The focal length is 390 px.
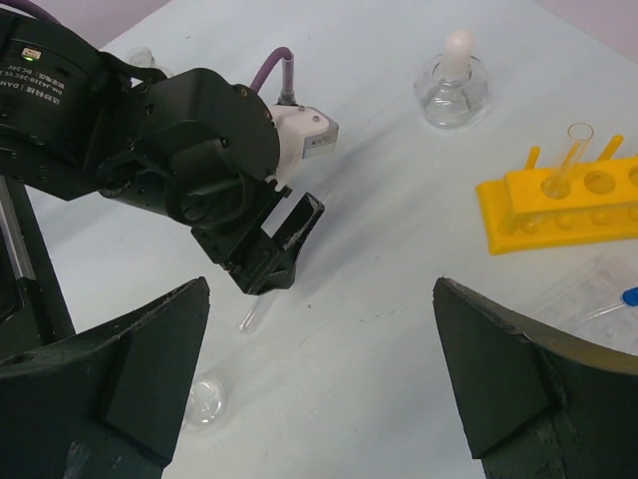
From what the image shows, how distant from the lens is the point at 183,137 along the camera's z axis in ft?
0.690

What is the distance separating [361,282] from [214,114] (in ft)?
0.821

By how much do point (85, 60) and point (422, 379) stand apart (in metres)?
0.354

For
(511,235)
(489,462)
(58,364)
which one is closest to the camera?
(58,364)

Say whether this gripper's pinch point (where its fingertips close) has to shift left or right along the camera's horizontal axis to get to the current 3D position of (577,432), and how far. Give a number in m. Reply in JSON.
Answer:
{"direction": "right", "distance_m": 0.045}

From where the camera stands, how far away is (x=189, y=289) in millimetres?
130

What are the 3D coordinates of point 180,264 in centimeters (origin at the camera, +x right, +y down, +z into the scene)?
(-17.1, 2.7, 46.6)

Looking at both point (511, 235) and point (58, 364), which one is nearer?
point (58, 364)

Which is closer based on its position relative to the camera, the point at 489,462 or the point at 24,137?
the point at 489,462

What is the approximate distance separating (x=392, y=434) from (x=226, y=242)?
22.7 cm

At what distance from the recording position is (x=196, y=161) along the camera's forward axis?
0.732 feet

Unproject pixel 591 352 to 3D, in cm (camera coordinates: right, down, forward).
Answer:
(5.4, 2.2, 7.7)

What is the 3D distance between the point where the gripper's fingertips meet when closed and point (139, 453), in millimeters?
79

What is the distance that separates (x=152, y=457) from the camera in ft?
0.329

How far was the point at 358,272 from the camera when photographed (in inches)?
16.30

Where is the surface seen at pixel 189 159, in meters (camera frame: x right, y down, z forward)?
(-0.077, -0.048, 0.223)

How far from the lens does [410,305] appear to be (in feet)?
1.279

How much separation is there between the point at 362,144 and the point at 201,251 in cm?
23.2

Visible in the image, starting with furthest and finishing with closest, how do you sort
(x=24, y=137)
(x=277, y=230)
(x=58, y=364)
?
1. (x=277, y=230)
2. (x=24, y=137)
3. (x=58, y=364)

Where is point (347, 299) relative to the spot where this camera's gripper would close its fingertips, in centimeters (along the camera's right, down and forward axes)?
(2.6, 4.3, 25.6)

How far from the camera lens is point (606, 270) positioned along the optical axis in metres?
0.362

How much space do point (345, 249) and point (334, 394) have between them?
0.148 m

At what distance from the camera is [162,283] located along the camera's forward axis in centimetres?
46.2

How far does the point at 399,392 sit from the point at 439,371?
0.138 feet

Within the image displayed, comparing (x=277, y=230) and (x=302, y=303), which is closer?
(x=277, y=230)

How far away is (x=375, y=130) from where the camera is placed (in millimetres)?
474

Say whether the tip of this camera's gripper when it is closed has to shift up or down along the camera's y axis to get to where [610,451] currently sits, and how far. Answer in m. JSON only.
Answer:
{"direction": "down", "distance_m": 0.017}
